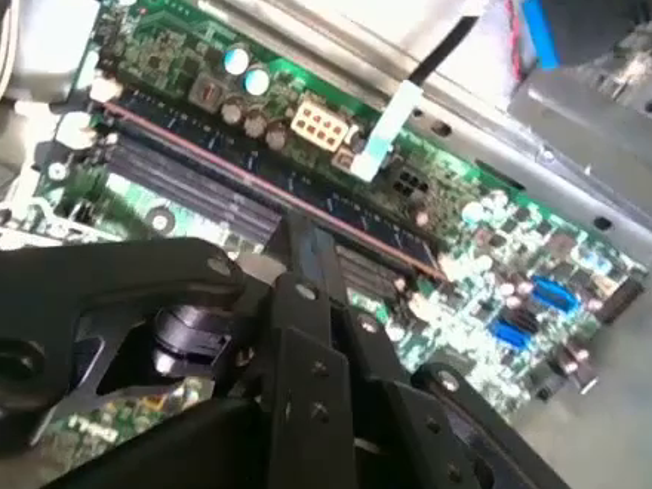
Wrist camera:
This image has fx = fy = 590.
Estimate the distance from the camera to the ram seen at (208, 153). (Unit: metres) Roughly is fine.

About 0.20 meters

Which sits in front relative to the camera, the surface at (6, 375) or the surface at (471, 273)?

The surface at (6, 375)

Find the depth of the surface at (374, 202). (Unit: metres) Roughly is fine.

About 0.24 meters

Tell me the distance from the viewpoint to the surface at (543, 82). (Unit: metres) Roughly is fine.

About 0.22 meters

Farther one, the surface at (356, 377) or the surface at (397, 12)?

The surface at (397, 12)

